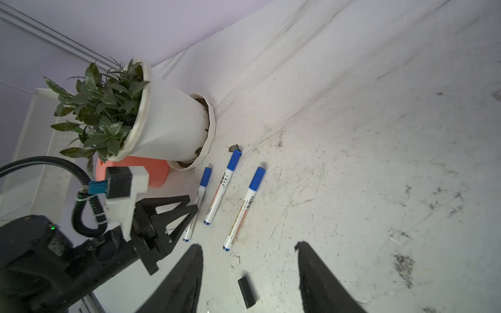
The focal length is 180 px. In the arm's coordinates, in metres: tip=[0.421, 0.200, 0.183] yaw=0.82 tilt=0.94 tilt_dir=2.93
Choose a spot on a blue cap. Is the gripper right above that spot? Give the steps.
Blue cap: pixel (237, 153)
Where the gripper would land: (321, 230)
Error right in the picture ≈ -0.122 m
Error up in the picture ≈ 0.110 m
Picture right, in the arm's axes = (cos(yaw), sin(yaw)) = (cos(0.82), sin(0.82)) = (0.682, 0.731)
Picture up, in the arm's axes = (-sin(yaw), cos(yaw)) = (-0.731, 0.682)
Move = error right × picture right + error up × picture up = -0.122 × (0.682, 0.731) + 0.110 × (-0.731, 0.682) = (-0.164, -0.014) m
Target = tip + move = (0.421, 0.200) + (-0.164, -0.014) = (0.257, 0.186) m
Distance to move = √((-0.164)² + (-0.014)²) = 0.165 m
Lined up (within 0.02 m)? 0.165 ≥ 0.02, so no
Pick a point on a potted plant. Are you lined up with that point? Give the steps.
Potted plant: pixel (138, 123)
Where the gripper would land: (321, 230)
Error right in the picture ≈ -0.193 m
Error up in the picture ≈ 0.129 m
Picture right, in the arm's axes = (cos(yaw), sin(yaw)) = (cos(0.82), sin(0.82)) = (0.682, 0.731)
Picture up, in the arm's axes = (-sin(yaw), cos(yaw)) = (-0.731, 0.682)
Move = error right × picture right + error up × picture up = -0.193 × (0.682, 0.731) + 0.129 × (-0.731, 0.682) = (-0.226, -0.053) m
Target = tip + move = (0.421, 0.200) + (-0.226, -0.053) = (0.195, 0.147) m
Distance to move = √((-0.226)² + (-0.053)²) = 0.232 m
Lined up (within 0.02 m)? 0.232 ≥ 0.02, so no
